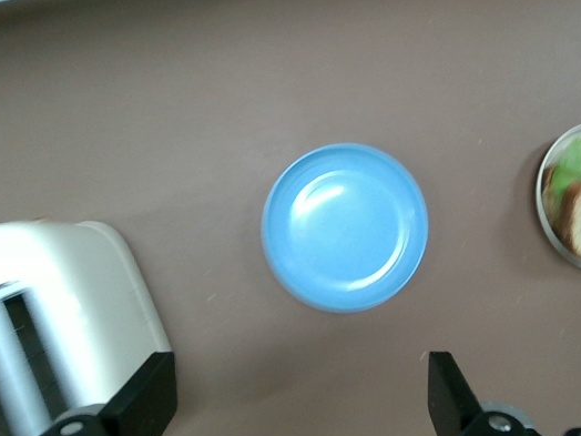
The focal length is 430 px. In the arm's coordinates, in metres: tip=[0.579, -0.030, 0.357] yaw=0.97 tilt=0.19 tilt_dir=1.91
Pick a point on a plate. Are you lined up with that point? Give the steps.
Plate: pixel (345, 215)
Where the gripper would land: (290, 271)
Offset right in the picture ≈ 0.070 m
Offset up in the picture ≈ 0.065 m
Picture right, in the arm's axes = (cos(yaw), sin(yaw)) = (cos(0.97), sin(0.97)) = (0.565, 0.825)
Picture up, in the arm's axes = (-sin(yaw), cos(yaw)) = (-0.825, 0.565)
Move = offset right × picture right + offset up × picture up = 0.070 × (0.565, 0.825) + 0.065 × (-0.825, 0.565) = (-0.014, 0.094) m
Goal = tip + move = (0.579, -0.030) + (-0.014, 0.094) = (0.565, 0.064) m
Length of the move = √((-0.014)² + 0.094²) = 0.095 m
Lined up (within 0.02 m)? 0.095 ≥ 0.02, so no
